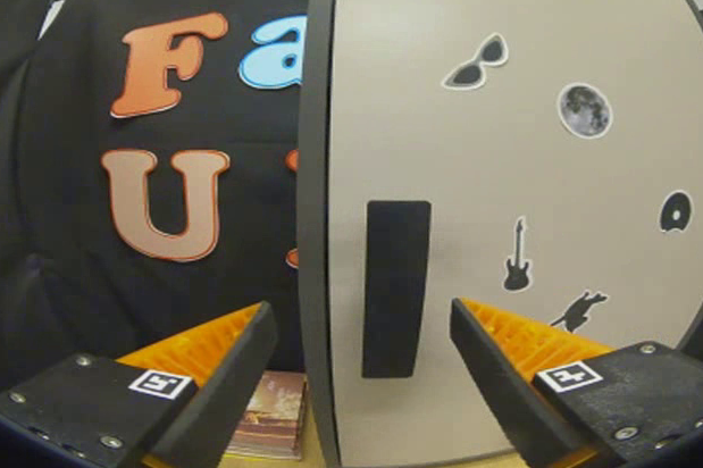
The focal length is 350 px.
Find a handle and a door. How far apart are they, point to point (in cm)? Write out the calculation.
Handle: at (395, 286), depth ≈ 19.6 cm
Door: at (524, 182), depth ≈ 20.9 cm
Gap in the image plane ≈ 11.3 cm
Depth gap = 20.9 − 19.6 = 1.3 cm
Total distance = √(gap in the image plane² + depth gap²) = √(11.3² + 1.3²) = 11.4 cm
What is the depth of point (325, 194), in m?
0.21
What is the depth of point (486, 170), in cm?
20.9
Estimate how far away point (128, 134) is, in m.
0.62
